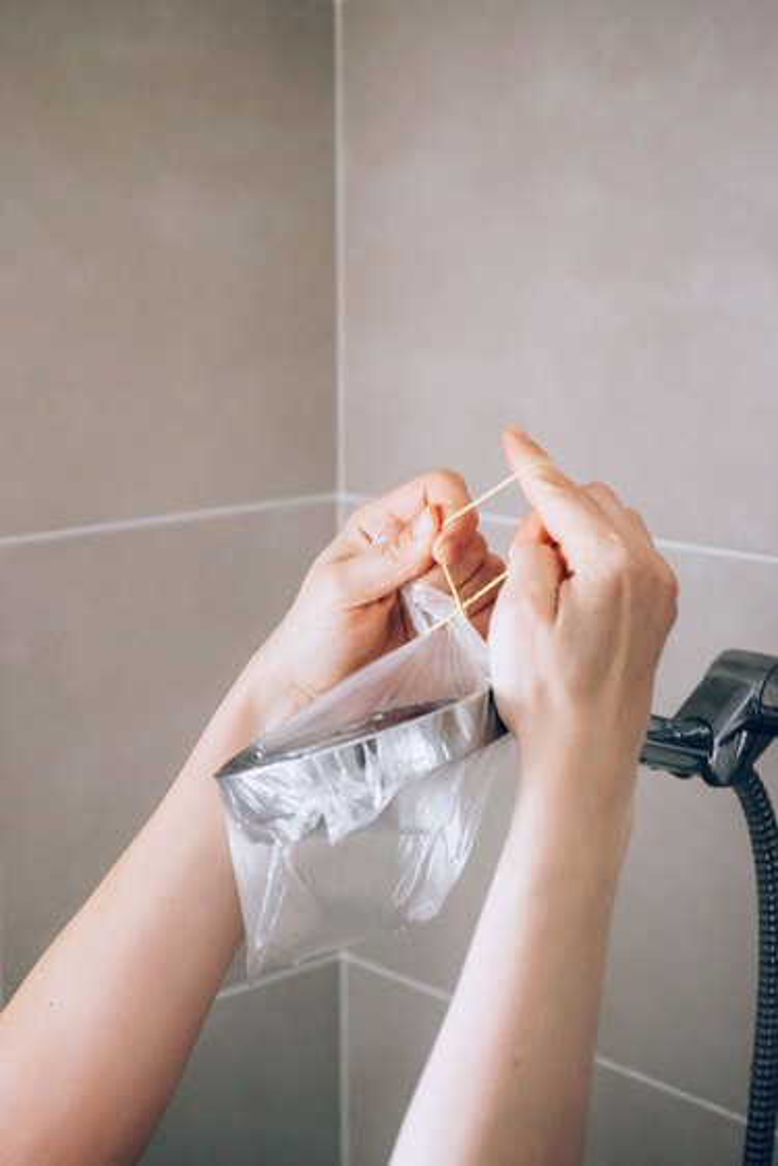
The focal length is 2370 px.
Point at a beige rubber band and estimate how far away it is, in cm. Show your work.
Location: (498, 577)
Edge pixels: (428, 633), (538, 459)
Size in pixels = √((538 − 428)² + (633 − 459)²) = 206 px
Actual size ≈ 9.9 cm
Distance = focal length × actual size / size in pixels = 2370 × 9.9 / 206 = 113.9 cm
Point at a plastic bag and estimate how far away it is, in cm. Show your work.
Location: (364, 795)
Edge pixels: (247, 974), (471, 629)
Size in pixels = √((471 − 247)² + (974 − 629)²) = 411 px
Actual size ≈ 19.2 cm
Distance = focal length × actual size / size in pixels = 2370 × 19.2 / 411 = 110.7 cm
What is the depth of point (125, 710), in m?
1.449
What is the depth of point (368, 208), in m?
1.503
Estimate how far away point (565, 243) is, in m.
1.375
